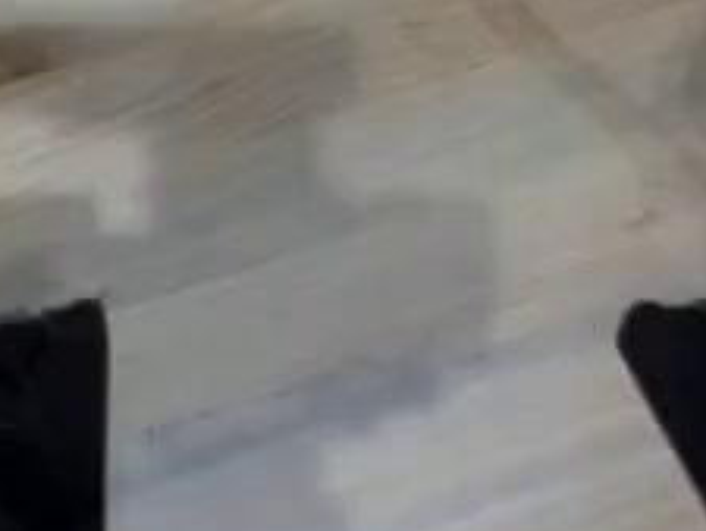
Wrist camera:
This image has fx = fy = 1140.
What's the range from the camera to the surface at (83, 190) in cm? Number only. 40.7
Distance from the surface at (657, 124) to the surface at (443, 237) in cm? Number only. 9.0
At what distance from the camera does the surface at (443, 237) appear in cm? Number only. 44.3
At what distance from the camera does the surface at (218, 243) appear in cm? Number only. 42.1
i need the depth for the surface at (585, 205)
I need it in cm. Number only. 45.5
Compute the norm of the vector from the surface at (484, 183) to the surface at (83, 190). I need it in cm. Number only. 14.9
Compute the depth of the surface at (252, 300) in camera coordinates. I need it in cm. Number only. 42.7
